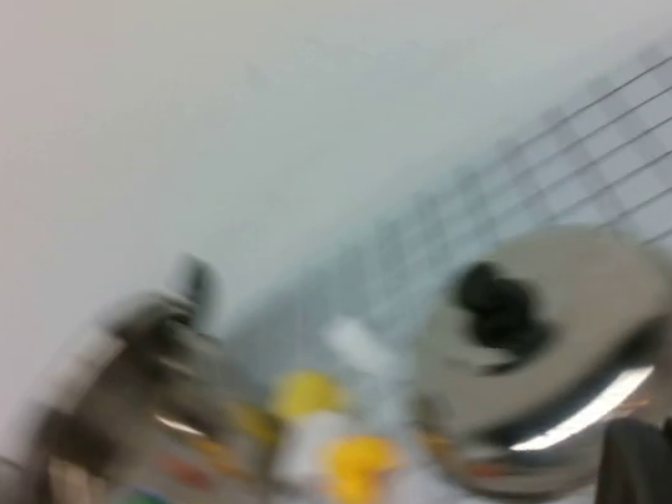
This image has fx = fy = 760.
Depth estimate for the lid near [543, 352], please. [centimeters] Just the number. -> 46.2
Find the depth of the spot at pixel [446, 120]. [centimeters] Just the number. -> 74.4
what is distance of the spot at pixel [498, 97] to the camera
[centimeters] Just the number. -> 73.3
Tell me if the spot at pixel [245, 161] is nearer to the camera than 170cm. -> yes
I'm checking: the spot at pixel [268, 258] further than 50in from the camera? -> no
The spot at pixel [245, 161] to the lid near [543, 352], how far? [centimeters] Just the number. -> 40.1
